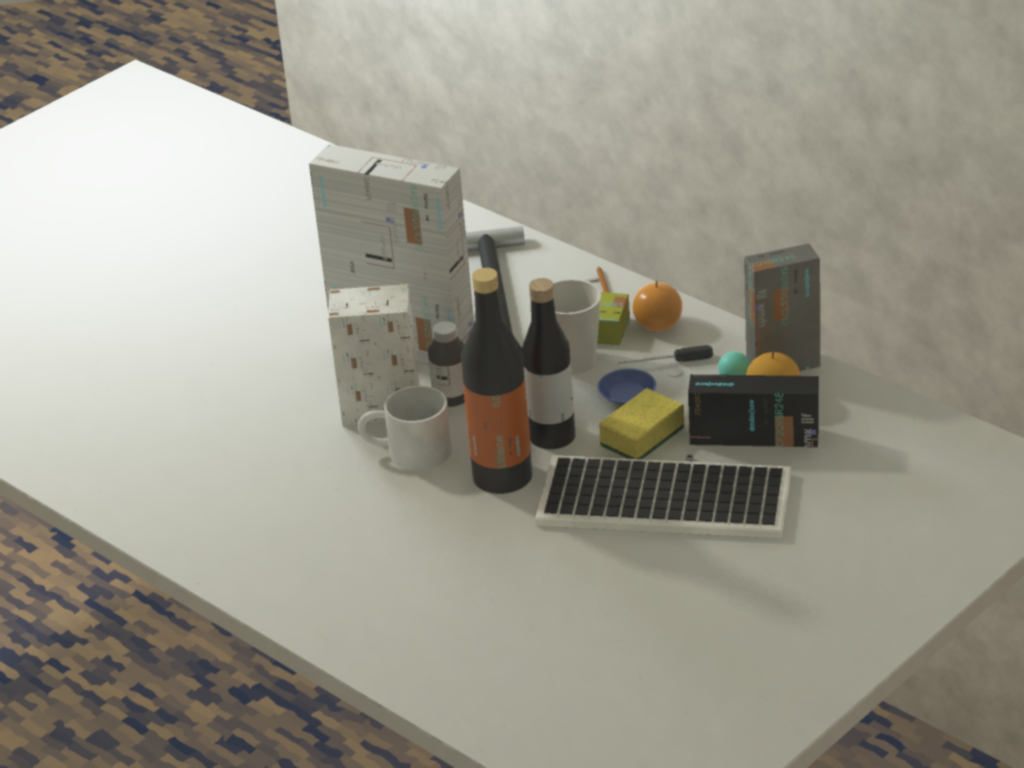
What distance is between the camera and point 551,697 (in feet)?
9.783

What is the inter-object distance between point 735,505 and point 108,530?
2.555ft

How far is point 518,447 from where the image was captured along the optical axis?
3.266 m

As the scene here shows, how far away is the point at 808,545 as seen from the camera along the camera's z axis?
3.172 meters

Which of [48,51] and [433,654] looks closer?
[433,654]

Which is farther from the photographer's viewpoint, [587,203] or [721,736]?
[587,203]

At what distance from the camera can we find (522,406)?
10.641 ft

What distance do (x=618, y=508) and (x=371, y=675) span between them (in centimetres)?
39.5

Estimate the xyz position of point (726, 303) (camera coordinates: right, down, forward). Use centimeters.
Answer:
(33.1, -12.4, 408.5)

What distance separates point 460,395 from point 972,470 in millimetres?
669

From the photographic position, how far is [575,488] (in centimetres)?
326.8

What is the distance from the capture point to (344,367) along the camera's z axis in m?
3.386

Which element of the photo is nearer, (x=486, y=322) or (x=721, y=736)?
(x=721, y=736)

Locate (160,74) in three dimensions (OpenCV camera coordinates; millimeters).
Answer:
(-568, -500, 4272)

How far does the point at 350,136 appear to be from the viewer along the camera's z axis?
4.561 metres

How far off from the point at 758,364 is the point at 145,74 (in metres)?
1.359

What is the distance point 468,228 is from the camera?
12.527ft
